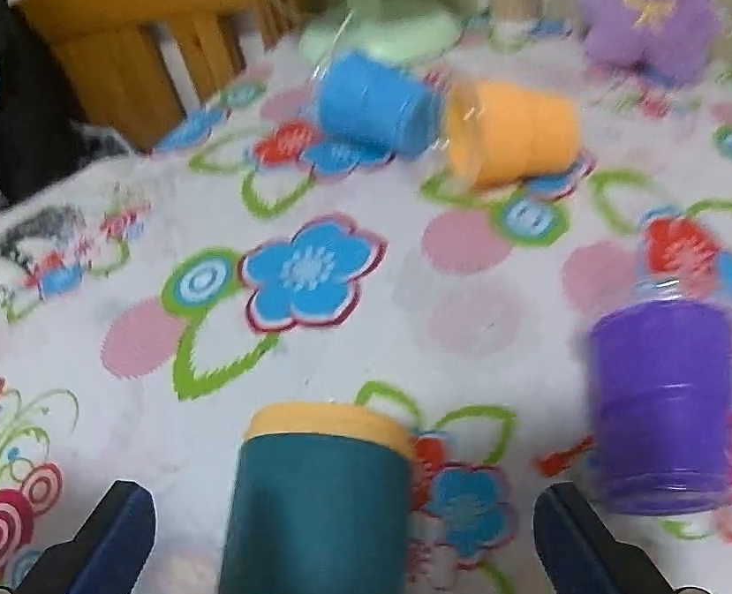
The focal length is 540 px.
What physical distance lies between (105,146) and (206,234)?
72.7 cm

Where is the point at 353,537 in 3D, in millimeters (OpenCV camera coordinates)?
(-4, 77, 162)

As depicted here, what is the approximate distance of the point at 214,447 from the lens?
249 mm

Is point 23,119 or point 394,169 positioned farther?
point 23,119

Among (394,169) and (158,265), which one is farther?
(394,169)

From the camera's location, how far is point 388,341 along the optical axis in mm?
278

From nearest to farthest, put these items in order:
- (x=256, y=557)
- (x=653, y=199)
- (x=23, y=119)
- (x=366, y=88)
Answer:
1. (x=256, y=557)
2. (x=653, y=199)
3. (x=366, y=88)
4. (x=23, y=119)

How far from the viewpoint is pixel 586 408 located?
0.234 m

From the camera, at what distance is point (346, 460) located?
17.5 centimetres

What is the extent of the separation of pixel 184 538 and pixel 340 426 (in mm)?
103

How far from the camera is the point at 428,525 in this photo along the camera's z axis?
0.210 metres

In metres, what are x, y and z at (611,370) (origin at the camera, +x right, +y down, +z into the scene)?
(0.095, 0.027, 0.193)

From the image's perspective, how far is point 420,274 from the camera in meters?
0.305

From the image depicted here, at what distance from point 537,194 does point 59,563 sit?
0.330 m

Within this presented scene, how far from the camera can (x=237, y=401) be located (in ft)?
0.872

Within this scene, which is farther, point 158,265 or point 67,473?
point 158,265

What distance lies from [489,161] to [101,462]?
0.905 ft

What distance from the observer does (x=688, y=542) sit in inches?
7.20

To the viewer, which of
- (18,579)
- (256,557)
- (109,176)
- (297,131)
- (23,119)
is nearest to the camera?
(256,557)

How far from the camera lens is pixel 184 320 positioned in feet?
1.015

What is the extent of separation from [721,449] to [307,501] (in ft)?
0.491

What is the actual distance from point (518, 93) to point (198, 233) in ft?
0.758

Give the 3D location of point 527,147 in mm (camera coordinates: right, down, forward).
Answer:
(98, -91, 311)
